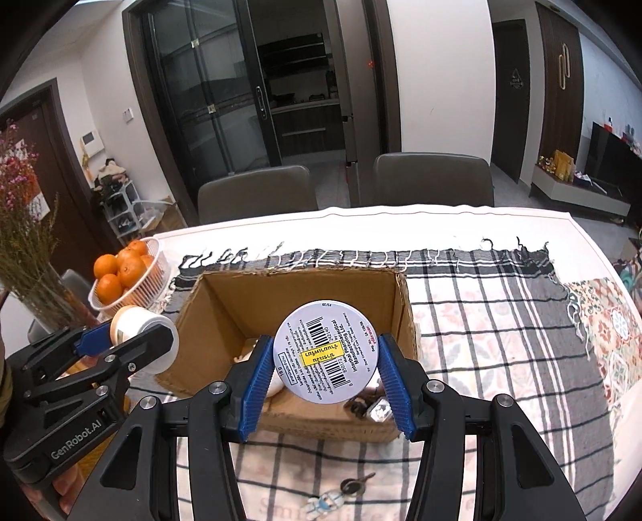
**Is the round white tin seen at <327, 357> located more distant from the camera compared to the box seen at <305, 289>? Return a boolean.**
false

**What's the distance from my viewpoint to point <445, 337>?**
about 13.0 in

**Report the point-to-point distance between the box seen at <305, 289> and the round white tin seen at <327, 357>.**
about 6.7 in

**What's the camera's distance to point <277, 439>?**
about 10.3 in

